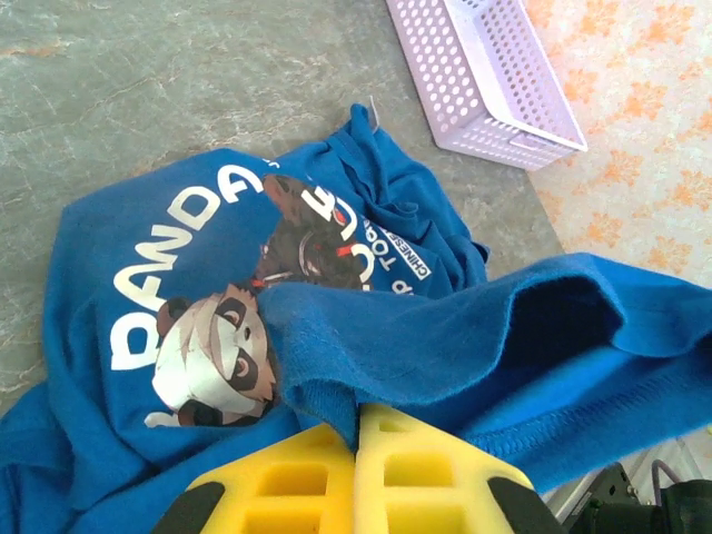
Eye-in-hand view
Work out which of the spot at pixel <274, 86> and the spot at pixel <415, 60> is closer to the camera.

The spot at pixel <274, 86> is the nearer one.

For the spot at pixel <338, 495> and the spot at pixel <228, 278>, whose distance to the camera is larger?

I think the spot at pixel <228, 278>.

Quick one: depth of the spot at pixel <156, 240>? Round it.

That's 25 cm.

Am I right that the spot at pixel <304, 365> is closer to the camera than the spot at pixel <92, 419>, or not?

yes

